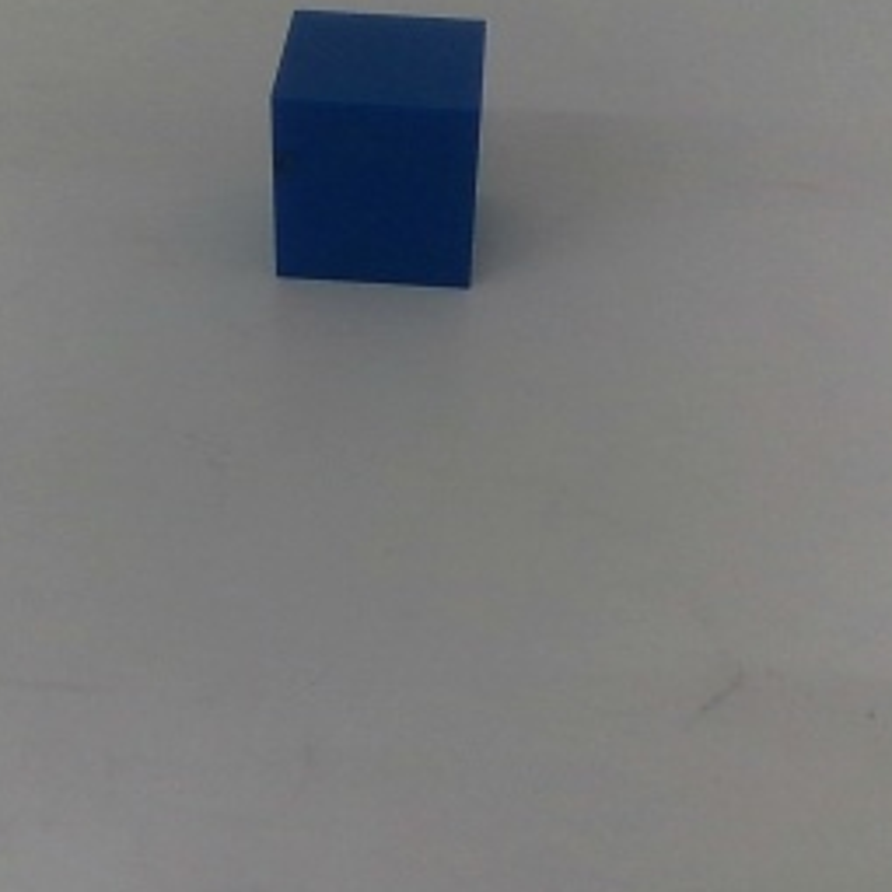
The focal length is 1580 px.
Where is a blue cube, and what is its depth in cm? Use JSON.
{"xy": [386, 145], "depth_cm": 38.6}
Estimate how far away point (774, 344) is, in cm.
40.5
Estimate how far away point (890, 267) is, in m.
0.436
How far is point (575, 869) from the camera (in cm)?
27.5
